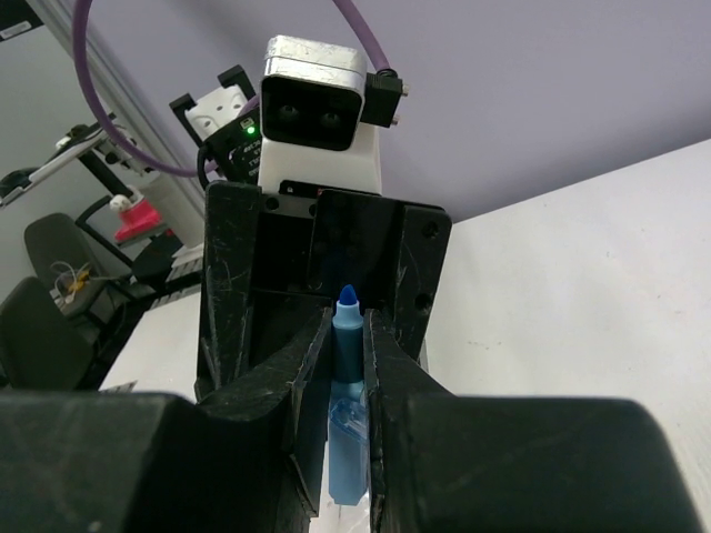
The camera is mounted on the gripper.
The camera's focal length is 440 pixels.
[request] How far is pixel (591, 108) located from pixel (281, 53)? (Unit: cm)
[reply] 62.6 cm
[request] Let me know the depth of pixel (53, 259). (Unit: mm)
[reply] 2489 mm
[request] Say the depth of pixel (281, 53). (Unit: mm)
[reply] 172 mm
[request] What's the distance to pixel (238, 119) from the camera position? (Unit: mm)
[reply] 254 mm
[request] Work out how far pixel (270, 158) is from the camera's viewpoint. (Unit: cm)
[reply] 20.4 cm
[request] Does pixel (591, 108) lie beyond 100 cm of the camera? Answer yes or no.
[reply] no
